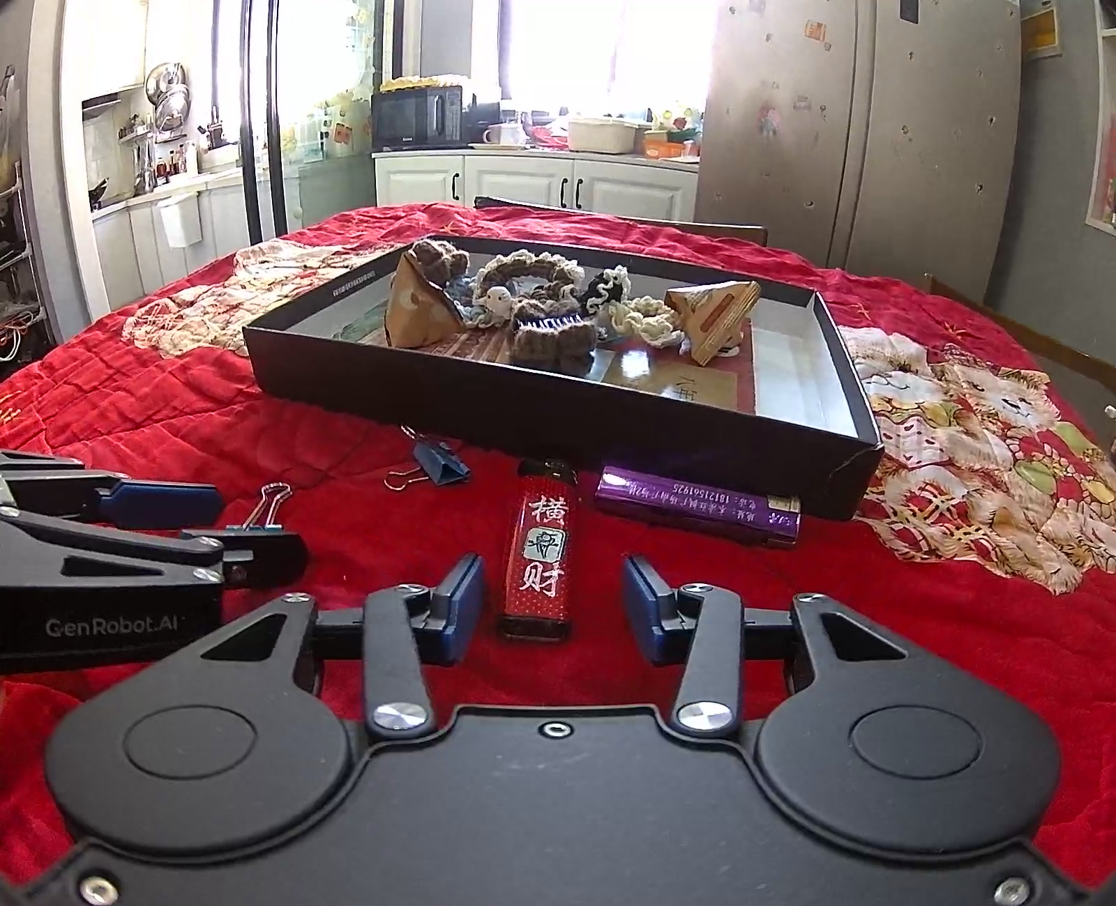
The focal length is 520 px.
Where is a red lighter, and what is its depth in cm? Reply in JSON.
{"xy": [536, 583], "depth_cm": 16.0}
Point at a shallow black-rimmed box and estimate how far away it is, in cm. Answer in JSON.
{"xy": [811, 444], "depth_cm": 18.0}
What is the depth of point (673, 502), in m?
0.192
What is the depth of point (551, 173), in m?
1.729
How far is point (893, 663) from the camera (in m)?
0.059
